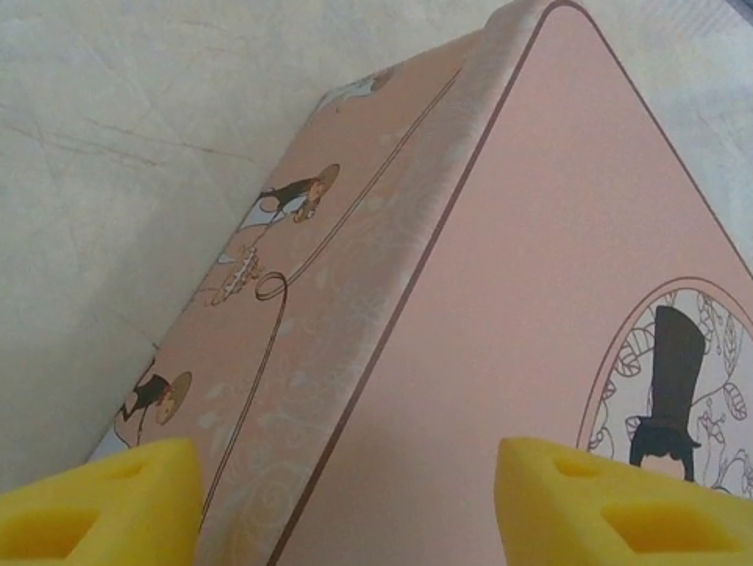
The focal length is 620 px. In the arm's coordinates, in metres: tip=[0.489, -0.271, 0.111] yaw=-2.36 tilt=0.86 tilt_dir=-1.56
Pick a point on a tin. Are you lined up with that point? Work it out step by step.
Tin: at (525, 299)
Spot straight below the gripper: (347, 470)
Error right in the picture: about 0.040 m
Error up in the picture: about 0.026 m
Picture right, in the arm's axes = (cos(yaw), sin(yaw)) = (cos(-2.36), sin(-2.36)) = (-0.710, -0.704)
Picture up, in the arm's axes = (-sin(yaw), cos(yaw)) = (0.704, -0.710)
Move = error right * picture right + error up * picture up = 0.040 * (-0.710, -0.704) + 0.026 * (0.704, -0.710) = (-0.010, -0.047) m
Goal = tip + move = (0.489, -0.271) + (-0.010, -0.047) = (0.479, -0.318) m
Length of the move = sqrt((-0.010)^2 + (-0.047)^2) = 0.048 m
Lined up (within 0.02 m)? 0.048 >= 0.02, so no
